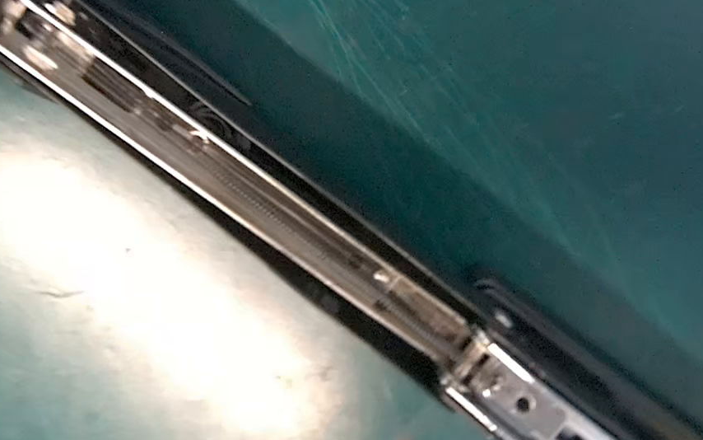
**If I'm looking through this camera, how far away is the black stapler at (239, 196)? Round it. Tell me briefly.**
The estimated depth of the black stapler at (239, 196) from the camera is 5 inches.

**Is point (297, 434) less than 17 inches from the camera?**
Yep.

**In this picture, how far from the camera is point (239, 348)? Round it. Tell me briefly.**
Along the camera's viewing axis, point (239, 348) is 7 inches out.

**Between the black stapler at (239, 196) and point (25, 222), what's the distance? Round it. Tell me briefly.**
A string stretched from the black stapler at (239, 196) to point (25, 222) would measure 3 inches.

